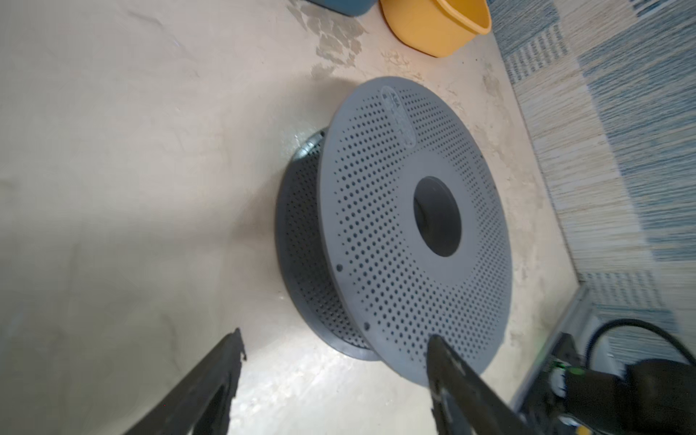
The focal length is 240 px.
### How far do I need to slide sideways to line up with the grey perforated spool at 376,226? Answer in cm.
2.5 centimetres to the right

### what's the forward distance to the grey perforated spool at 376,226 from the fingertips along the approach axis
Answer in cm.
5.7 centimetres

